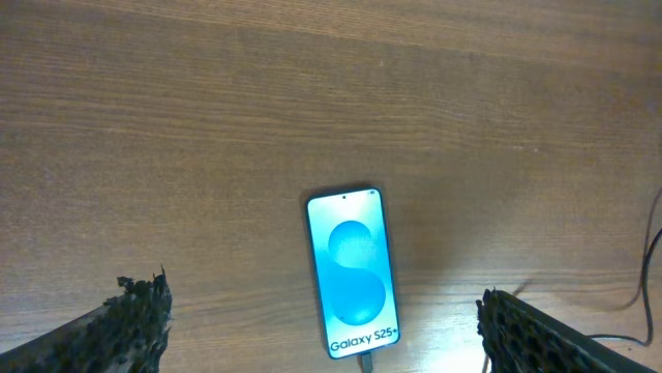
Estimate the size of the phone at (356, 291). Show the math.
Actual span ≈ 15.8 cm
Edge pixels: (342, 192), (365, 351)
Span in the image = √((365 - 342)² + (351 - 192)²) = 161 px
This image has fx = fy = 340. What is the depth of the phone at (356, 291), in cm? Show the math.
Distance from the camera = focal length × actual span / span in the image = 340 × 15.8 / 161 = 33.4 cm
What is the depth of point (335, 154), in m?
0.327
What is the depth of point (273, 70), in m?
0.311
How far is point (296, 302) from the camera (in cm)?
31.8
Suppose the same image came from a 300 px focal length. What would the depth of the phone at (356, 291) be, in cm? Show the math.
Distance from the camera = focal length × actual span / span in the image = 300 × 15.8 / 161 = 29.4 cm
